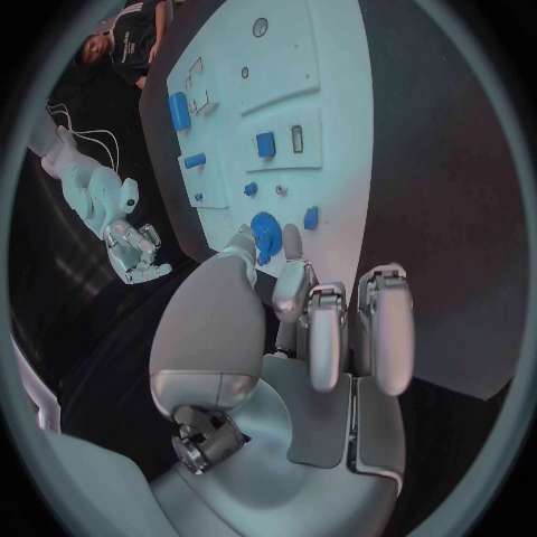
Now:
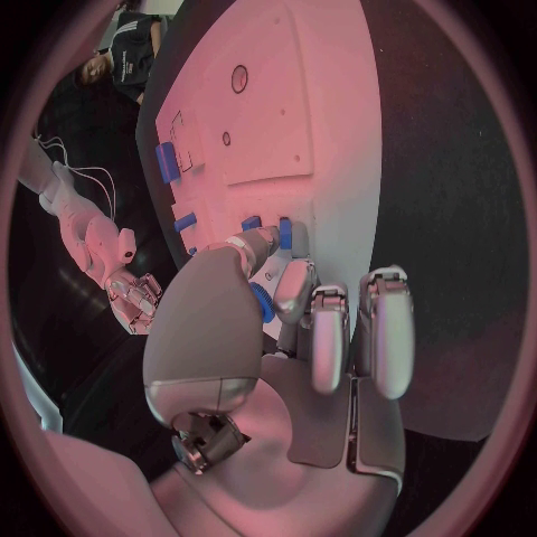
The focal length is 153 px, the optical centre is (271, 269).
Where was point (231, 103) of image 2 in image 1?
[251, 45]
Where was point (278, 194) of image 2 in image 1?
[290, 110]
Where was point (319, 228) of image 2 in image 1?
[326, 133]
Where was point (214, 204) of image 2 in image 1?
[225, 138]
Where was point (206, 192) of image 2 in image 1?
[218, 130]
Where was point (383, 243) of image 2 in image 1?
[382, 138]
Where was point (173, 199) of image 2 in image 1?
[180, 151]
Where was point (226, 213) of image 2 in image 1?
[238, 142]
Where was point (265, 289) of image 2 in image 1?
[273, 215]
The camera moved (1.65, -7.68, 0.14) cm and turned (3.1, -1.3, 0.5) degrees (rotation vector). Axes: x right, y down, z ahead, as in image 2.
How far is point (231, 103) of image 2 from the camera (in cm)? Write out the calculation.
Match in image 1: (251, 45)
Lens distortion: too large to triangulate
Depth ≈ 11.4 cm
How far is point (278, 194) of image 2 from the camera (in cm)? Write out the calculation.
Match in image 1: (290, 110)
Lens distortion: too large to triangulate
Depth ≈ 13.9 cm
